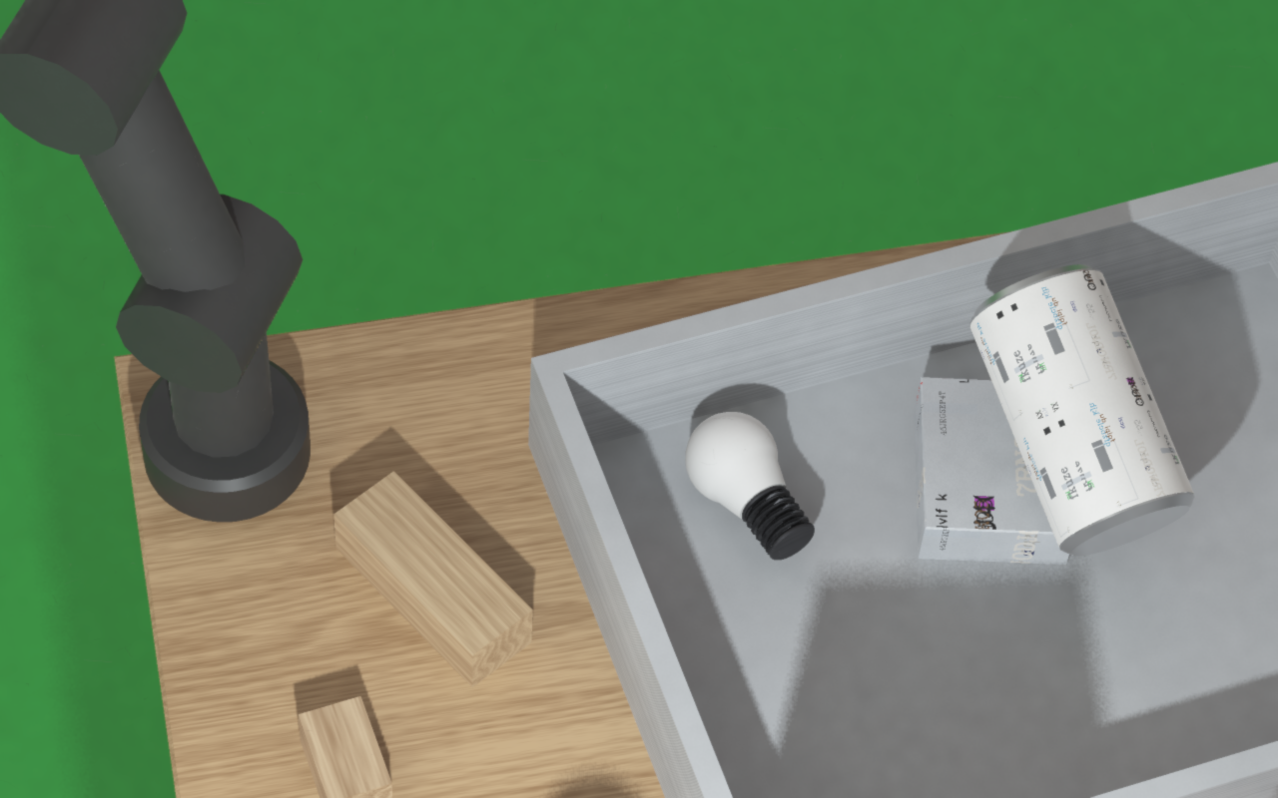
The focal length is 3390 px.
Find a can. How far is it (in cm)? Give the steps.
Location: (1081, 410)
Endpoints: (1026, 278), (1134, 540)
Span in pixels = sqrt((1134 - 1026)^2 + (540 - 278)^2) = 283 px
Real span ≈ 13.1 cm
Distance = focal length * real span / span in pixels = 3390 * 13.1 / 283 = 156.9 cm
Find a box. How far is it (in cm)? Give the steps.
Location: (974, 480)
Endpoints: (988, 380), (993, 561)
Span in pixels = sqrt((993 - 988)^2 + (561 - 380)^2) = 181 px
Real span ≈ 8.9 cm
Distance = focal length * real span / span in pixels = 3390 * 8.9 / 181 = 166.7 cm
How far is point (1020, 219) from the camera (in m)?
2.771
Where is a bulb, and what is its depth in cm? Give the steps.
Location: (747, 480)
Endpoints: (699, 425), (811, 537)
Span in pixels = sqrt((811 - 699)^2 + (537 - 425)^2) = 158 px
Real span ≈ 7.5 cm
Distance = focal length * real span / span in pixels = 3390 * 7.5 / 158 = 160.9 cm
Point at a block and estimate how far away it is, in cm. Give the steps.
Location: (433, 579)
Endpoints: (356, 499), (511, 657)
Span in pixels = sqrt((511 - 356)^2 + (657 - 499)^2) = 221 px
Real span ≈ 10.4 cm
Distance = focal length * real span / span in pixels = 3390 * 10.4 / 221 = 159.5 cm
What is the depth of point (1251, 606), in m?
1.597
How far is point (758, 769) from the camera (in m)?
1.539
